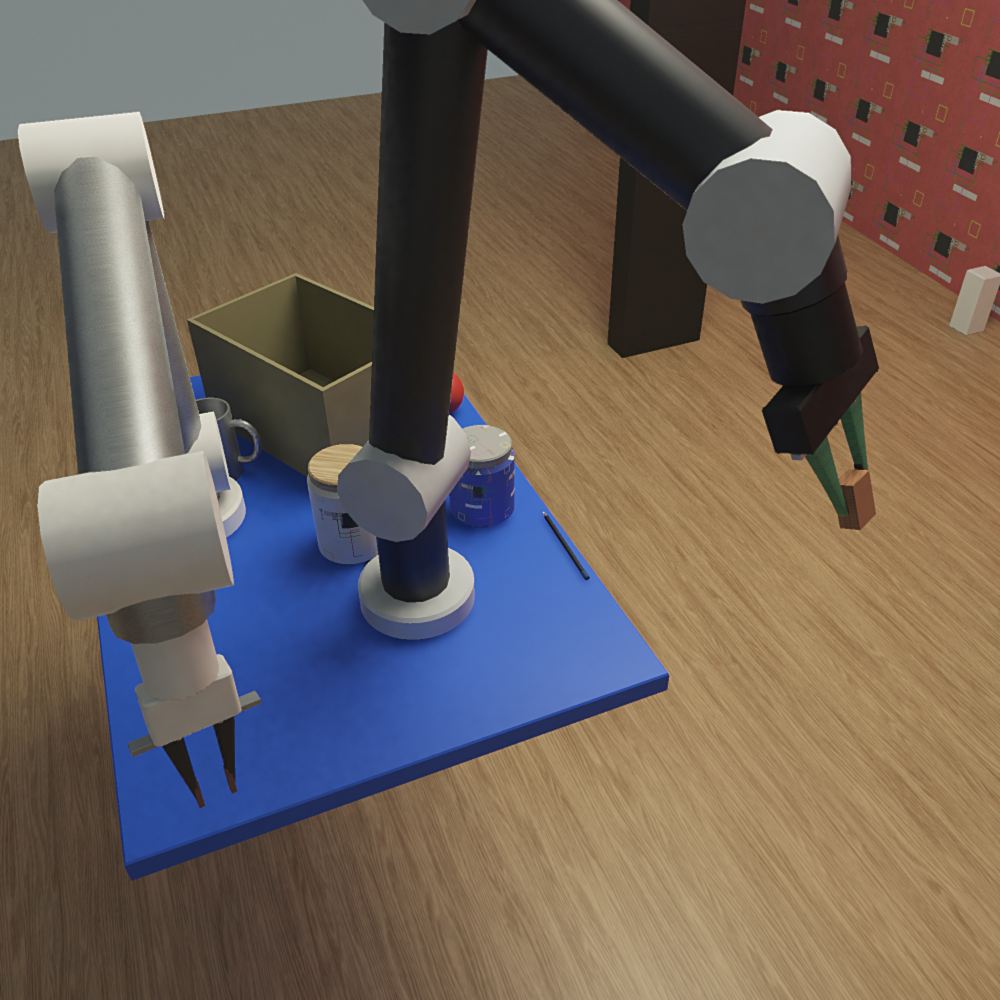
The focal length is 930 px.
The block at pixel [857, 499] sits 80 centimetres from the camera.
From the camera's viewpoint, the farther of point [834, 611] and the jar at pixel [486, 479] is point [834, 611].
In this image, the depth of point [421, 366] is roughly 87 centimetres.
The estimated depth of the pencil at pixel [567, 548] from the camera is 119 centimetres.
